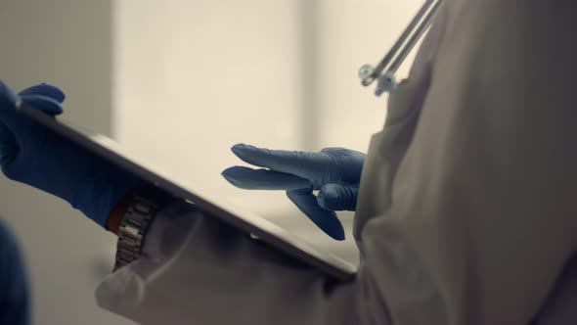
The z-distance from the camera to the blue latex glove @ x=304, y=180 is 596 millimeters.
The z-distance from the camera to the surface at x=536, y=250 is 360 millimeters.
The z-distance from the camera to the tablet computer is 401 millimeters.
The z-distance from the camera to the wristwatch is 421 millimeters.
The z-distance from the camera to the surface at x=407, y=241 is 374 millimeters.
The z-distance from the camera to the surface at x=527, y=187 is 359 millimeters.
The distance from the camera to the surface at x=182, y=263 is 404 millimeters.
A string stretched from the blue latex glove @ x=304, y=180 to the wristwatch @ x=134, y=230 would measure 210 millimeters.
